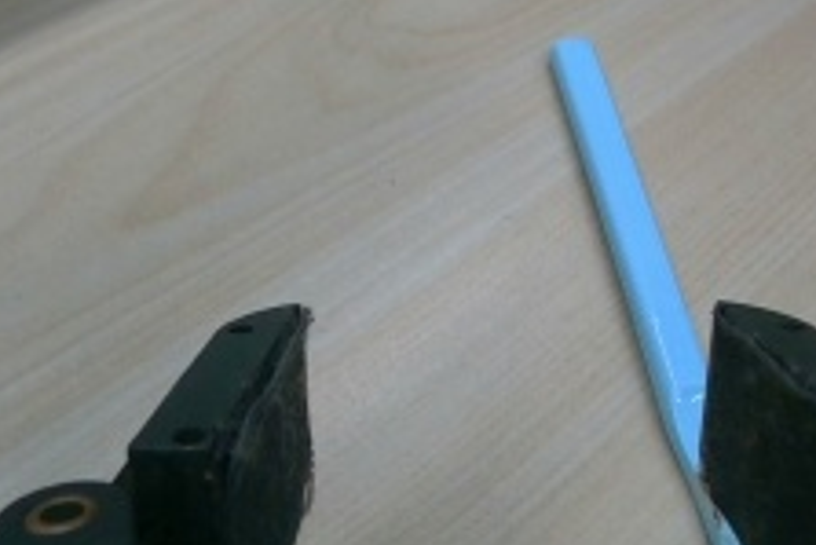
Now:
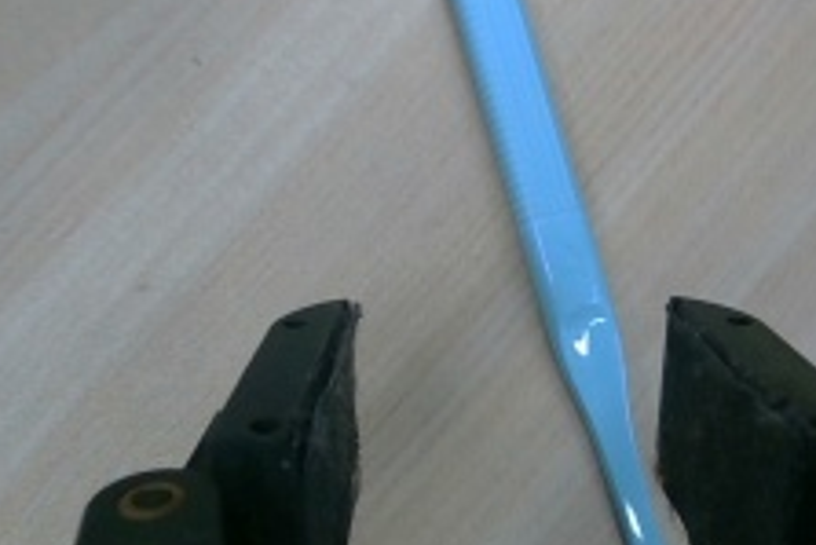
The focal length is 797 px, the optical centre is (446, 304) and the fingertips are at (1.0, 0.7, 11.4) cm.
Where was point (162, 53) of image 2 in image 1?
[367, 173]
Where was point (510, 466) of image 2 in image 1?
[624, 527]
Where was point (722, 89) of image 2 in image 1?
[787, 260]
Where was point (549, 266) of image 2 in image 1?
[665, 353]
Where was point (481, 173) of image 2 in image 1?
[603, 288]
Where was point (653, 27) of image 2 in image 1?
[731, 213]
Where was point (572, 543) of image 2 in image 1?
out of view
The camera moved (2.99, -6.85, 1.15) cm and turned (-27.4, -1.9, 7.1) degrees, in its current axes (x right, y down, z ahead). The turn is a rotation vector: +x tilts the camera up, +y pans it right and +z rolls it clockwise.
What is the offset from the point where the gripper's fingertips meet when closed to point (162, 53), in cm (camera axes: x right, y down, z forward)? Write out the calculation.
In image 1: (367, 173)
Lens distortion: small
Without the rotation = (367, 173) rotated by (27.4, 1.9, -7.1) degrees = (333, -275)
Parallax in y = -275 - 53 = -328 px
Pixels from centre = -275 - 304 = -579 px
Depth = (focal length · move down - pixels from centre · move ahead) / parallax = (797 · (-6.85) - (-579) · 1.15) / (-328) = (-5459.45 - (-665.85)) / (-328) = -4793.6 / (-328) = 14.6 cm
Right of the camera = (x - centre x) · depth / focal length = (162 - 446) · 14.6 / 797 = -5.2 cm
Down from the camera = (y - centre y) · depth / focal length = (53 - 304) · 14.6 / 797 = -4.6 cm
From the fingertips = (right, down, depth) - fingertips = (-5.2, -4.6, 14.6) - (1.0, 0.7, 11.4) = (-6.2, -5.3, 3.2) cm
Would closing now pinch that exact spot? no
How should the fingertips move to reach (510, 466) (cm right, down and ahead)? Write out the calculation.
In image 1: (624, 527)
Lens distortion: small
Without the rotation = (624, 527) rotated by (27.4, 1.9, -7.1) degrees = (653, 114)
Parallax in y = 114 - 466 = -352 px
Pixels from centre = 114 - 304 = -190 px
Depth = (focal length · move down - pixels from centre · move ahead) / parallax = (797 · (-6.85) - (-190) · 1.15) / (-352) = (-5459.45 - (-218.5)) / (-352) = -5240.95 / (-352) = 14.9 cm
Right of the camera = (x - centre x) · depth / focal length = (510 - 446) · 14.9 / 797 = 1.2 cm
Down from the camera = (y - centre y) · depth / focal length = (466 - 304) · 14.9 / 797 = 3.0 cm
From the fingertips = (right, down, depth) - fingertips = (1.2, 3.0, 14.9) - (1.0, 0.7, 11.4) = (0.2, 2.3, 3.5) cm
Would closing now pinch that exact spot? no
